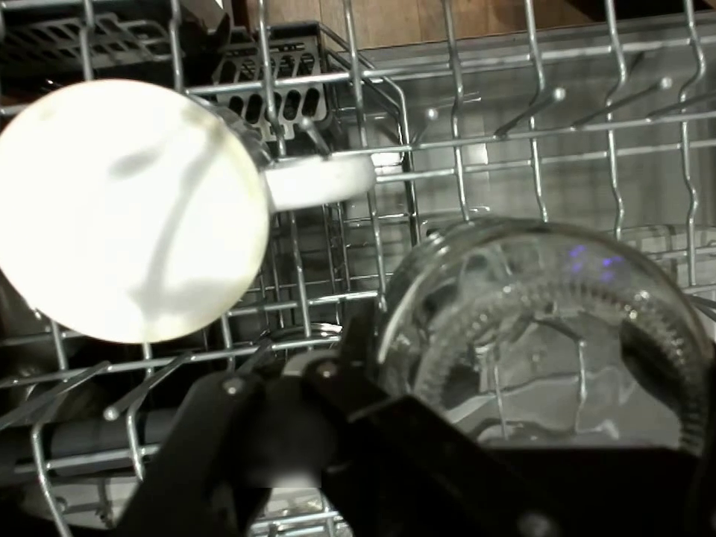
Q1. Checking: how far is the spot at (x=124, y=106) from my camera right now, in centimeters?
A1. 16.5

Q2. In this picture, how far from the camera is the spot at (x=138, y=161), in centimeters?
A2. 16.8

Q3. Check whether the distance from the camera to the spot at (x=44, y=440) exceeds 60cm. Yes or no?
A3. no

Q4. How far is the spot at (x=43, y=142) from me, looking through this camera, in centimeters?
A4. 16.5

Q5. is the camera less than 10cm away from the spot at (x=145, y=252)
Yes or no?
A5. no

